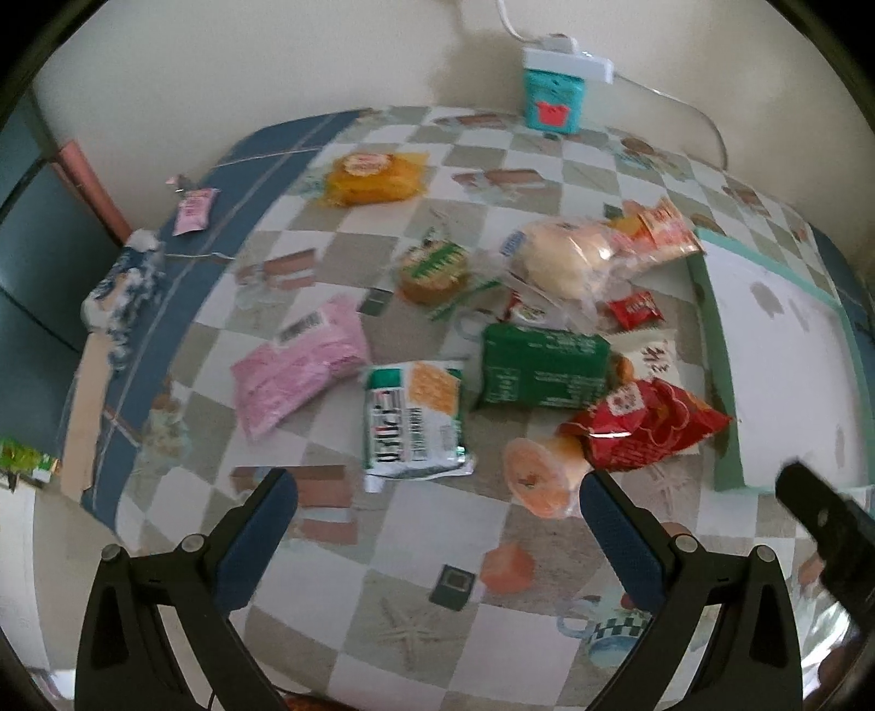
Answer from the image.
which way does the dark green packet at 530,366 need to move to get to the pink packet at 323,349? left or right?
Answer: Left
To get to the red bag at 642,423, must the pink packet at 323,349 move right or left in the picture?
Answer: Right
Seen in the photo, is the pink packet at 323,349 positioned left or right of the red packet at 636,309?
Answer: Left
